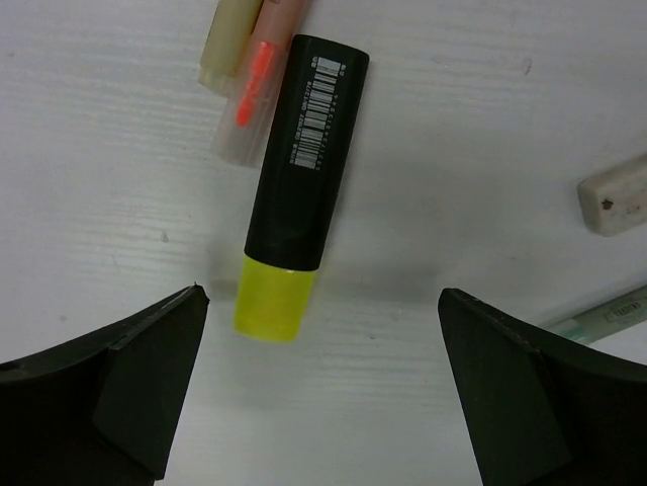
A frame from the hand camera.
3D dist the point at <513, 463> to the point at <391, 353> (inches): 3.1
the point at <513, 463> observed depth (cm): 9.1
